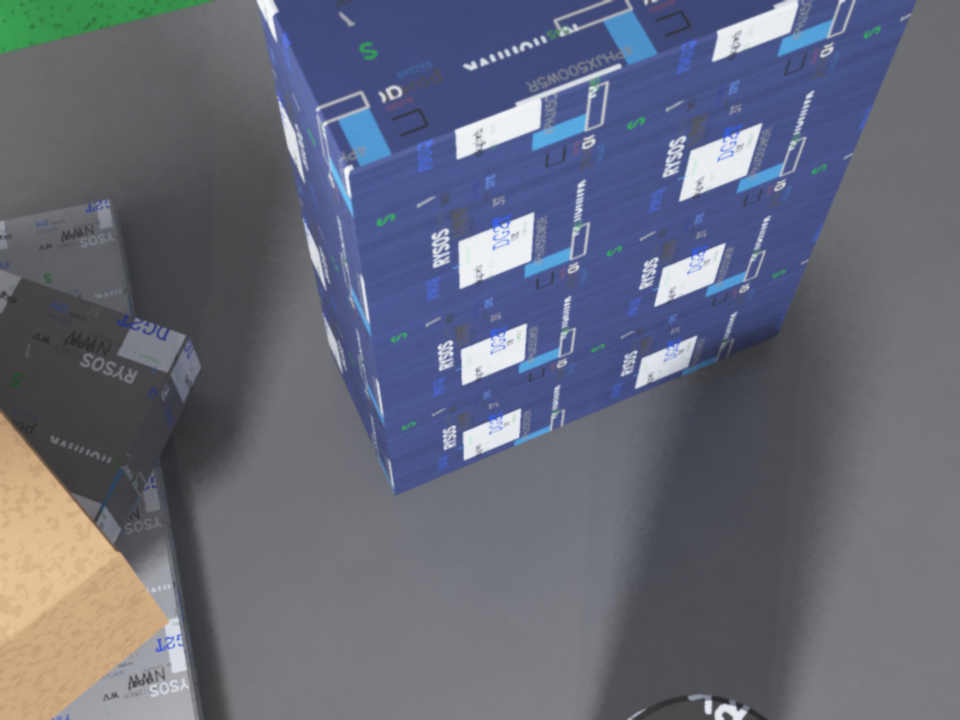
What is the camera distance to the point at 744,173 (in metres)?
0.454

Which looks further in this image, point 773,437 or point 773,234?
point 773,437

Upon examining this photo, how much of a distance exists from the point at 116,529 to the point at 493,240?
0.652 ft

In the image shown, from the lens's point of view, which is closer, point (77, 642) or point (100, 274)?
point (77, 642)

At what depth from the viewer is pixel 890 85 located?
0.643 m

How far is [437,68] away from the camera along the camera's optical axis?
37.3 centimetres

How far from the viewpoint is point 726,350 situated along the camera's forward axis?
585 mm

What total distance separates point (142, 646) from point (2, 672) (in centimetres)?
9.7

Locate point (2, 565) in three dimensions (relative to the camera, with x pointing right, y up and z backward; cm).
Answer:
(-13.3, -5.7, -43.3)

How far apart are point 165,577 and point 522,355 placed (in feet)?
0.494

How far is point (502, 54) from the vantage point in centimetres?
37.5

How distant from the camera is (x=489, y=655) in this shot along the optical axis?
1.791ft

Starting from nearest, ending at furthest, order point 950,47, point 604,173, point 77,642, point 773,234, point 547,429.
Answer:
point 604,173, point 77,642, point 773,234, point 547,429, point 950,47

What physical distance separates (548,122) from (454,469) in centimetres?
21.7

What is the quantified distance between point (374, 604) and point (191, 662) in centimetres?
6.7

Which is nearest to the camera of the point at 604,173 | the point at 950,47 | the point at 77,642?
the point at 604,173

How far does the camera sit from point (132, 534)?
0.548 meters

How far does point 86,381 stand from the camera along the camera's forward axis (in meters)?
0.540

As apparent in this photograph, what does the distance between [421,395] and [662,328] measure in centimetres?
9.3

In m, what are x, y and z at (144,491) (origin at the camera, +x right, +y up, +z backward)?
(-0.120, -0.047, -0.555)

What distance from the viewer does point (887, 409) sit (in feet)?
1.916

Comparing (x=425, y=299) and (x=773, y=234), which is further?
(x=773, y=234)

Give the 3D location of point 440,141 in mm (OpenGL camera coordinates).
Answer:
(-9, 51, -366)
